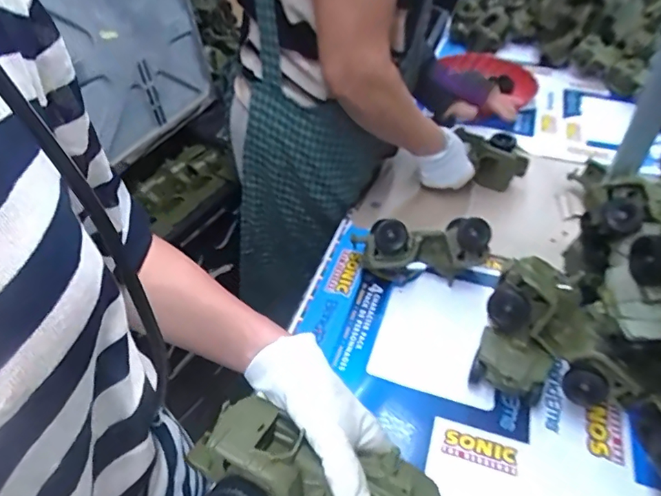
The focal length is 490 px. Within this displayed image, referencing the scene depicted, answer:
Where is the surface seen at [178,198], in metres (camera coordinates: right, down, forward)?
(-0.289, -0.094, 0.936)

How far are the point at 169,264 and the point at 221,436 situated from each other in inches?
6.03

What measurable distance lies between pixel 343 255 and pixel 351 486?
1.458 feet

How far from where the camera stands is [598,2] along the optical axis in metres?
1.142

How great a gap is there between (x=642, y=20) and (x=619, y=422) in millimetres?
962

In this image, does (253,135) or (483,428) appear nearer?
(483,428)

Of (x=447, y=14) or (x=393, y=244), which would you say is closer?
(x=393, y=244)

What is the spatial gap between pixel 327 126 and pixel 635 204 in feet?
1.333

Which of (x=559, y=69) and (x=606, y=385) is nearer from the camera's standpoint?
(x=606, y=385)

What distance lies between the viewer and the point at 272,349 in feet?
1.286

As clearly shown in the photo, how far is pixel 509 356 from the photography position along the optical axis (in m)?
0.542

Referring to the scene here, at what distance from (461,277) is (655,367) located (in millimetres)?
258

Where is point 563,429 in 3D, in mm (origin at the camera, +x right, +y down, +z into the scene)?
(263, 205, 556)

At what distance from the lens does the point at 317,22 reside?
577 millimetres

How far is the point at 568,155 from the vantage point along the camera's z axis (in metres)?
0.943

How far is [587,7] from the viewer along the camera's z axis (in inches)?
45.91

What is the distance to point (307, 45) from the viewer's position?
605mm

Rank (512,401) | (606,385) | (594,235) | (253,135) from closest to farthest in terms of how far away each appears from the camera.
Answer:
(606,385)
(512,401)
(594,235)
(253,135)

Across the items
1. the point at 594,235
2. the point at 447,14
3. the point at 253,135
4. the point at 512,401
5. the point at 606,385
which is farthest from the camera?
the point at 447,14

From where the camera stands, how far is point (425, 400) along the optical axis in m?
0.579

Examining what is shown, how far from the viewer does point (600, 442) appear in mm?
540

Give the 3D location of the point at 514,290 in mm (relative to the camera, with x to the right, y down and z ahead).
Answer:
(201, 46, 537)

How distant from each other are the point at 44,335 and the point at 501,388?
0.499 m
